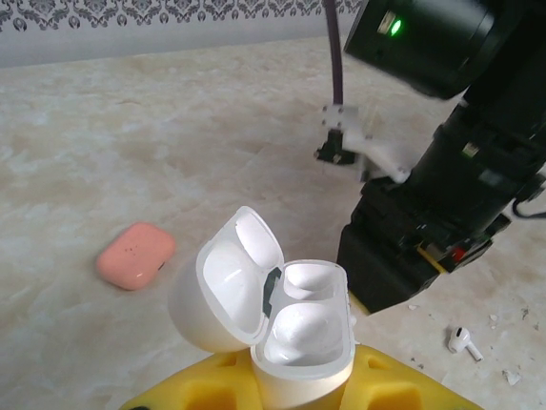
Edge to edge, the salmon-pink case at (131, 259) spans 0.06m.
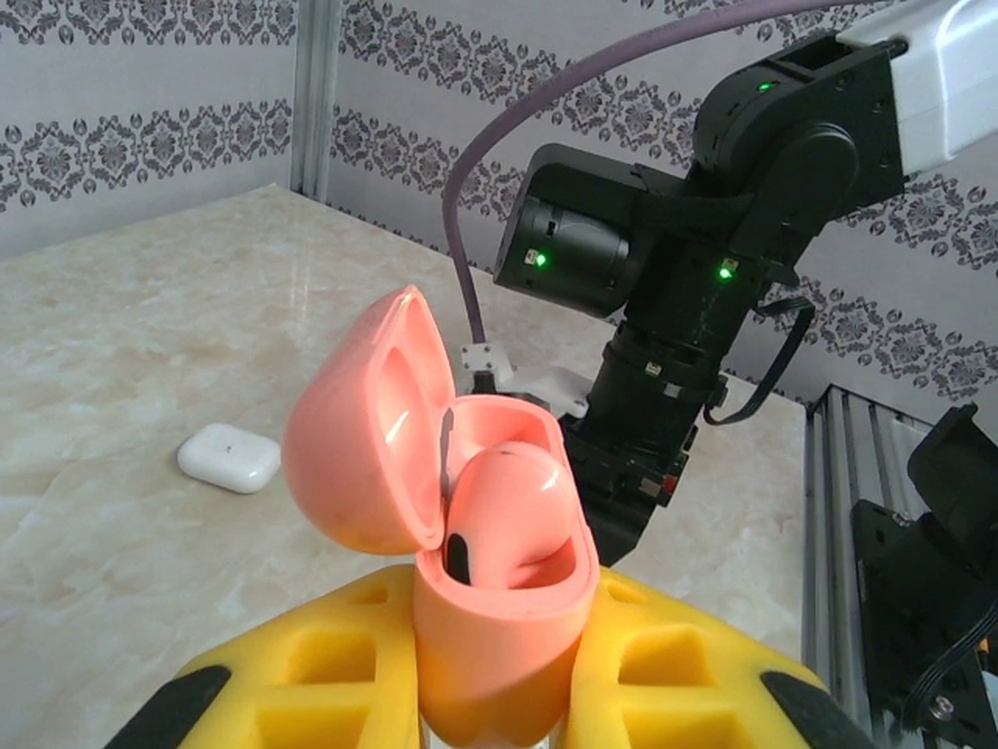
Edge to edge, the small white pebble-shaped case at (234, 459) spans 0.04m.
